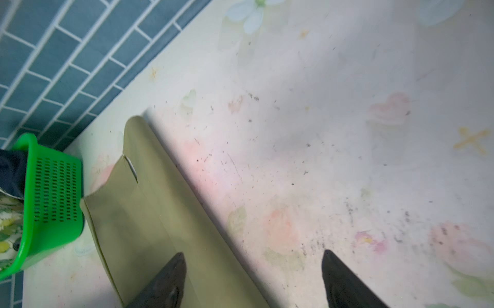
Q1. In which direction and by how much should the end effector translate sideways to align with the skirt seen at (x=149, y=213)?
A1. Left by 0.180m.

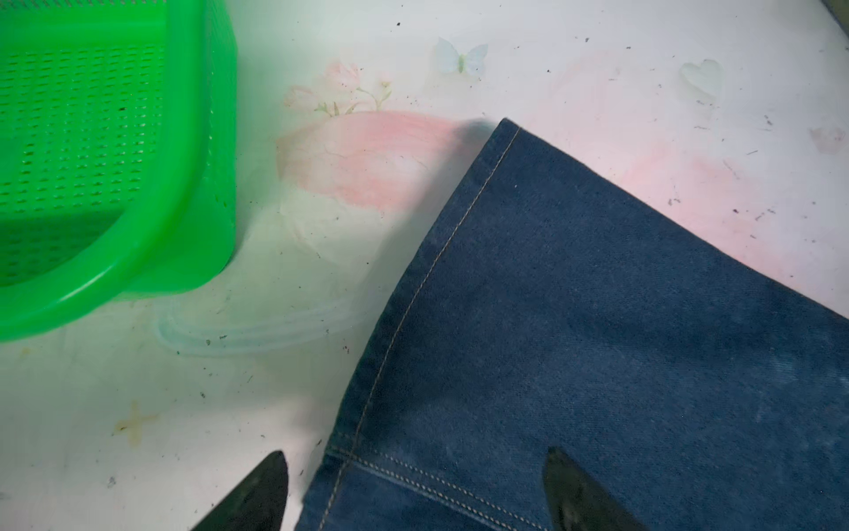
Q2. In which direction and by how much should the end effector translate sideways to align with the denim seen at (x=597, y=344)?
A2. Right by 0.101m.

